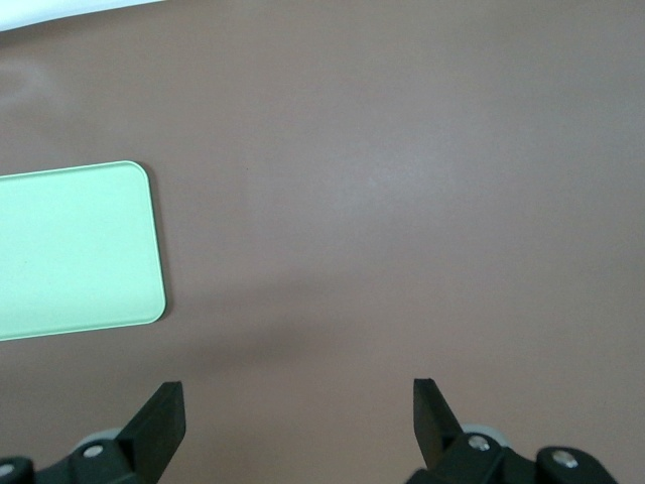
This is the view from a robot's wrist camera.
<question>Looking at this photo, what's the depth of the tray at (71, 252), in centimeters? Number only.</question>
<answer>63.5</answer>
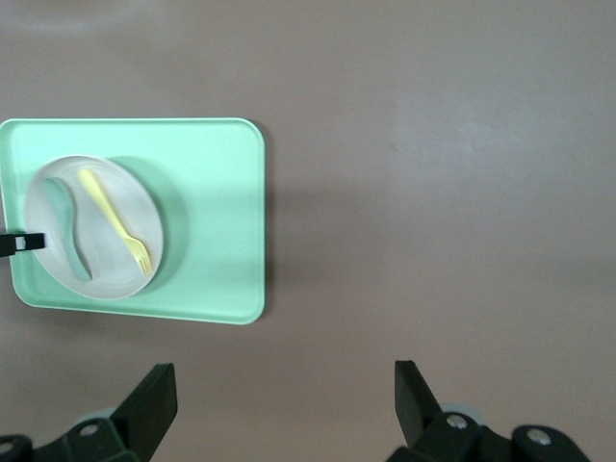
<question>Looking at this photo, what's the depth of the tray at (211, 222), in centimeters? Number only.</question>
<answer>48.6</answer>
